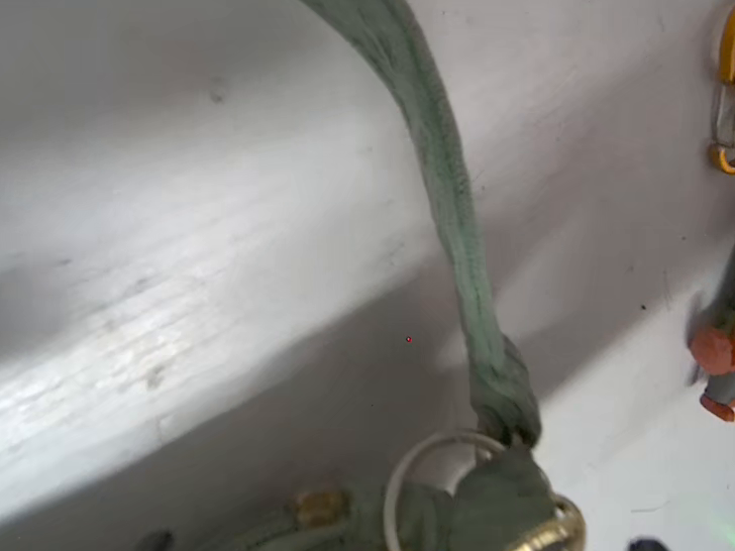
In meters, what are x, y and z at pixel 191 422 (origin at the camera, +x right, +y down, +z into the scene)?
(-0.033, 0.025, 0.137)

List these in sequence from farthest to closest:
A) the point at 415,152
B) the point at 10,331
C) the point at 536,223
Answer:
the point at 536,223 → the point at 415,152 → the point at 10,331

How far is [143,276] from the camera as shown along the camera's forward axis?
0.391ft

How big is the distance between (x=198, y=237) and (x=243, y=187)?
1.1 centimetres

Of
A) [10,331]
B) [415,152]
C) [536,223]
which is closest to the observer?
[10,331]

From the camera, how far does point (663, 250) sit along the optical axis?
0.21 m

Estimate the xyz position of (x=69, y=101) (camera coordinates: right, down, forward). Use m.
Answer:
(-0.044, -0.025, 0.101)

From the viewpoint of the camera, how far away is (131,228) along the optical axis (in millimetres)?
114

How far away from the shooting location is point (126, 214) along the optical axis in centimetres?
11.3

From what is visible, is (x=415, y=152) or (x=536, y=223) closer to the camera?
(x=415, y=152)

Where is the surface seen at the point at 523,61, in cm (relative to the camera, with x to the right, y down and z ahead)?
(3.5, -4.5, 14.5)

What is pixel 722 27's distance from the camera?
183mm

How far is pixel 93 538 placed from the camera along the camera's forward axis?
0.446ft

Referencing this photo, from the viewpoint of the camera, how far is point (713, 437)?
28.5cm

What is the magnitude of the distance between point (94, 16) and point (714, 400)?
0.778 ft

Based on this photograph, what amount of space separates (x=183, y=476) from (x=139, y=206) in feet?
0.18

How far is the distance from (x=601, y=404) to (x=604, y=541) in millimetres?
66

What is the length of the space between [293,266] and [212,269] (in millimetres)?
16

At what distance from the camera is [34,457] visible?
0.12 meters

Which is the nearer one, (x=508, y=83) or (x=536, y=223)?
(x=508, y=83)

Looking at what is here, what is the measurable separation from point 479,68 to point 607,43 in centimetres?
4.2

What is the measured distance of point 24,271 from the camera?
0.11 m

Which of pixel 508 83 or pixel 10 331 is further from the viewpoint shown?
pixel 508 83
